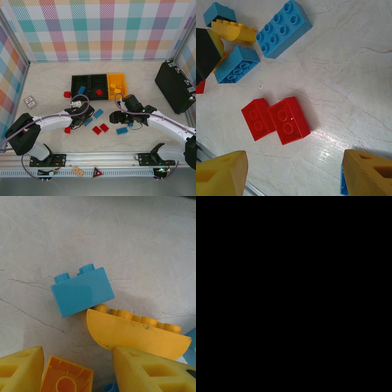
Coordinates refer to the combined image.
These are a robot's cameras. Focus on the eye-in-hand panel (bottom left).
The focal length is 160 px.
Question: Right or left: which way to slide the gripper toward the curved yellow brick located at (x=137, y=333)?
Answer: Right

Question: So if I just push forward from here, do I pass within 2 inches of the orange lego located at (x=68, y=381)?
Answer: Yep

